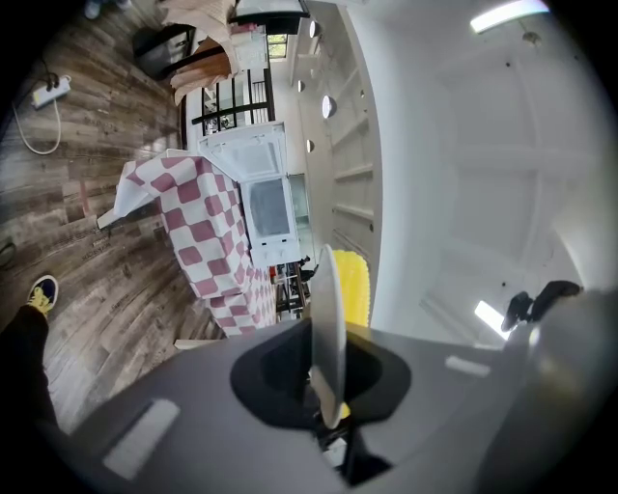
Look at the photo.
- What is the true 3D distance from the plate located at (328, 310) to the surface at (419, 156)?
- 234 centimetres
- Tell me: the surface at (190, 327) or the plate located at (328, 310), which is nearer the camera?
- That would be the plate located at (328, 310).
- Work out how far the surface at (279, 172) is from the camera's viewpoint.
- About 61 centimetres.
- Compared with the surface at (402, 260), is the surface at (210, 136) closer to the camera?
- yes
